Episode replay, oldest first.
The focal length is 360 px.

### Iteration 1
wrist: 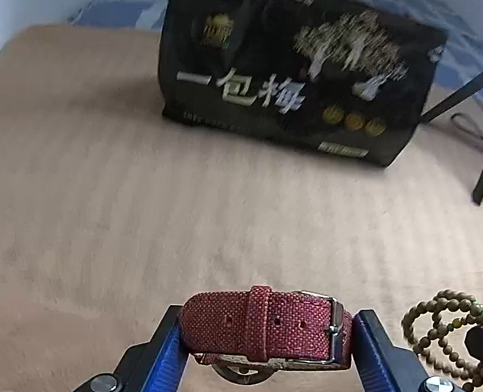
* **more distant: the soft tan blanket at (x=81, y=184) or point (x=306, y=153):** point (x=306, y=153)
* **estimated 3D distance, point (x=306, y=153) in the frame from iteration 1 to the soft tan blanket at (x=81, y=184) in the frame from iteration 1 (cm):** 20

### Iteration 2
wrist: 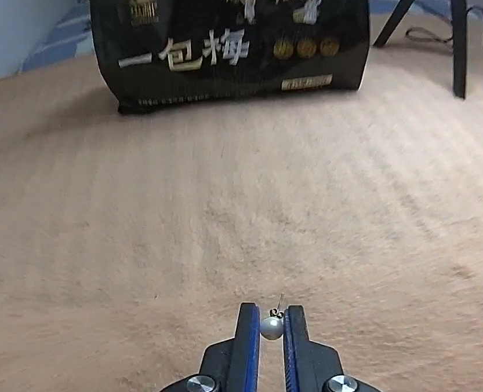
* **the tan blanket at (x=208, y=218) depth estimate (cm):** 22
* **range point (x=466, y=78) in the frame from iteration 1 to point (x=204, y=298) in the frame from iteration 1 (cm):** 71
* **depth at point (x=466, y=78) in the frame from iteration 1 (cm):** 58
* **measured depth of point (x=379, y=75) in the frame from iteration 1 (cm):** 28
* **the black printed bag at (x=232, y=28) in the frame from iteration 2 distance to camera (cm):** 28
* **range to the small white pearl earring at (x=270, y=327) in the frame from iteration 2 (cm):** 12
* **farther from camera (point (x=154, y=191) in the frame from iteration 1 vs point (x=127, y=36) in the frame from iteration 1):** point (x=127, y=36) in the frame from iteration 1
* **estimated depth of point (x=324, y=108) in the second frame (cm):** 30
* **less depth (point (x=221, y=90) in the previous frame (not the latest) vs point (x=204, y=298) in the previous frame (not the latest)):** point (x=204, y=298) in the previous frame (not the latest)
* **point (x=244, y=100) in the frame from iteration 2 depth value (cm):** 31
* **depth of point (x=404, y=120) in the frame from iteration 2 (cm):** 28
